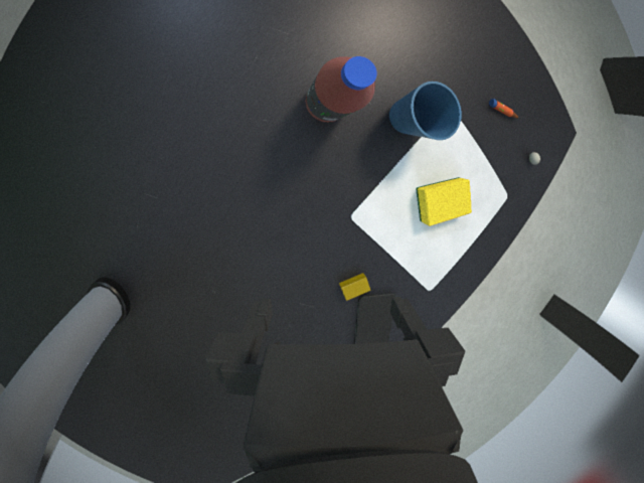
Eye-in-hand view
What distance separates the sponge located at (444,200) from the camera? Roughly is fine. 397 mm.
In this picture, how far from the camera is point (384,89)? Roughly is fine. 357 mm.
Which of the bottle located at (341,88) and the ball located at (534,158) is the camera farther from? The ball.
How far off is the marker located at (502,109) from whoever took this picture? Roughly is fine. 379 mm.
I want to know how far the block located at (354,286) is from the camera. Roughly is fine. 436 mm.
